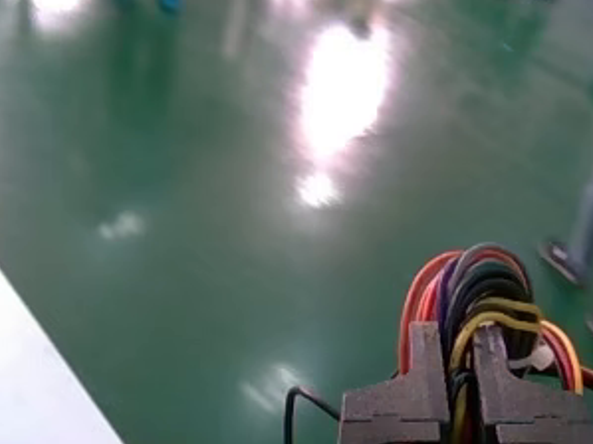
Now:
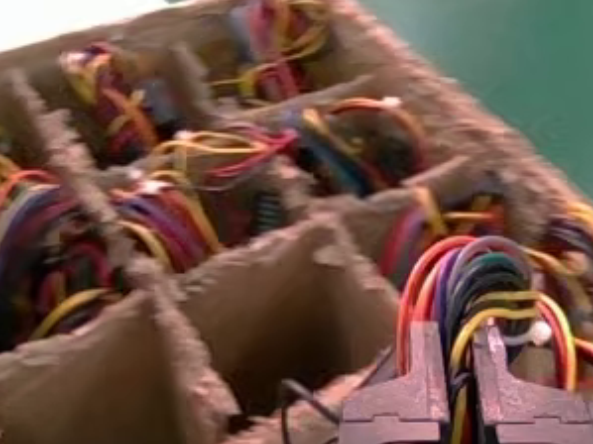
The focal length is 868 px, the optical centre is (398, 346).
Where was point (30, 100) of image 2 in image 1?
out of view
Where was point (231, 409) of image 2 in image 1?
out of view
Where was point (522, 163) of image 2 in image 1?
out of view
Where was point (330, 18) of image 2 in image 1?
out of view
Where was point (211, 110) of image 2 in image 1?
out of view
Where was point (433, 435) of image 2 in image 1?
on the gripper
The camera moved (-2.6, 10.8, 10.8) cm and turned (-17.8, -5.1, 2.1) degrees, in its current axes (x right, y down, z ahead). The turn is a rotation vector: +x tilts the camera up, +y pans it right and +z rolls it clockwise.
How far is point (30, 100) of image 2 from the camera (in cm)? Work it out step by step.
In image 1: out of view, so can't triangulate
Estimated depth ≈ 42.7 cm
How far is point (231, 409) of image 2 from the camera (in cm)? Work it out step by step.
In image 1: out of view, so can't triangulate
Estimated depth ≈ 34.9 cm
